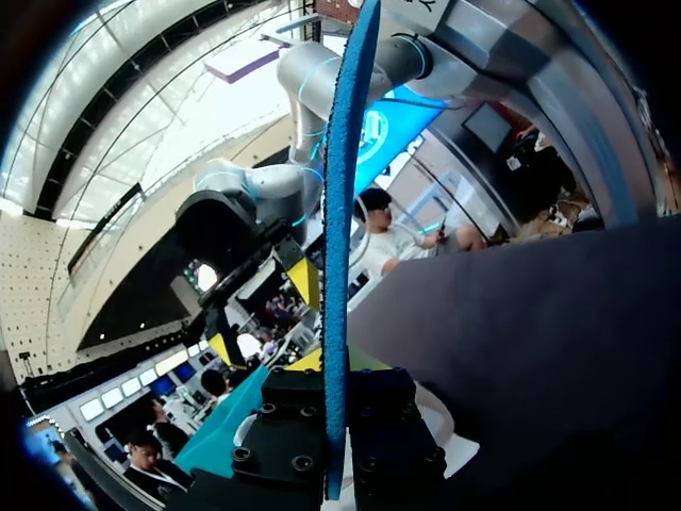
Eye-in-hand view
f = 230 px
| depth to pixel (387,344) | 18.4 inches |
| farther object (pixel (289,352) | pixel (149,303)) | Pixel (149,303) |
| nearer of pixel (504,326) and pixel (199,203) | Pixel (199,203) |
| estimated 3D distance, pixel (443,269) to pixel (500,202) | 56.0 inches |
| closer: pixel (443,269) or pixel (500,202) | Pixel (443,269) |
